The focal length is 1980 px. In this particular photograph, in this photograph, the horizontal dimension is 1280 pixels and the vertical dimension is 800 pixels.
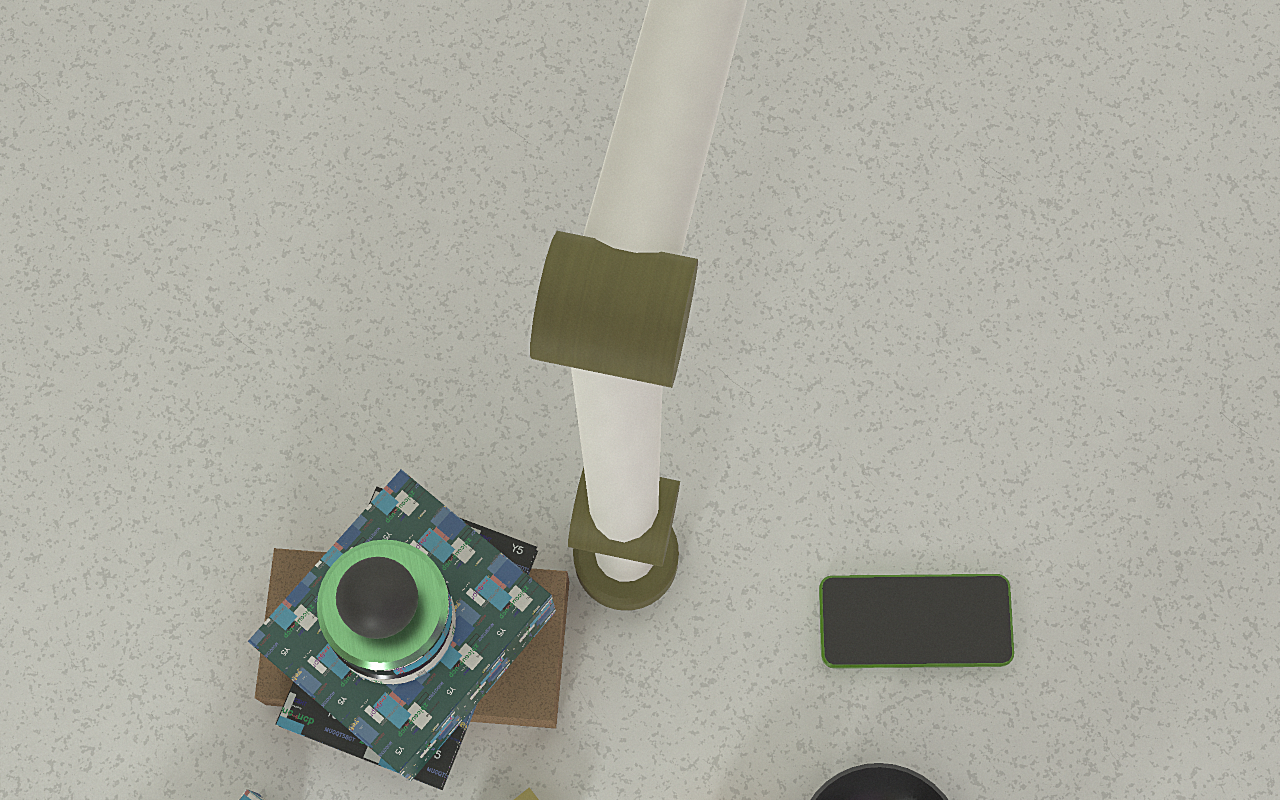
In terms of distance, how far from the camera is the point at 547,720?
1417mm

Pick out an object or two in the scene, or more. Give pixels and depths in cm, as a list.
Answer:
- ball (377,597): 122.8 cm

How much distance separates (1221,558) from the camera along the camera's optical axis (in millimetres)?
1495

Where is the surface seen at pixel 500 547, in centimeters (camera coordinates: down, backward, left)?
(10.7, -143.3, 10.1)

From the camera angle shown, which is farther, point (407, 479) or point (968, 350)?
point (968, 350)

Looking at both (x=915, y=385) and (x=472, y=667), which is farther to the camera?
(x=915, y=385)

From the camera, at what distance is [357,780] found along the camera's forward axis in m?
1.452

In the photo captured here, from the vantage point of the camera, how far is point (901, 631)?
1472mm

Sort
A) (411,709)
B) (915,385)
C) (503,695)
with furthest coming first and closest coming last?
(915,385) → (503,695) → (411,709)

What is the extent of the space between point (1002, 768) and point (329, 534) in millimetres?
530

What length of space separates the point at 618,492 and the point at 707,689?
35.3 cm

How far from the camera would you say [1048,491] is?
1.509 meters

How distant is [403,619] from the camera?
4.067ft

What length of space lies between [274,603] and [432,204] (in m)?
0.344

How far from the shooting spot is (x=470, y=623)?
4.414 ft

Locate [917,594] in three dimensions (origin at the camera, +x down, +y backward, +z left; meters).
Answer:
(0.145, -1.480, -0.207)

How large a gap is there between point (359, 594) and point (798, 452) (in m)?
0.420

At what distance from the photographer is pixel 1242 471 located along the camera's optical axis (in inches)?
59.55
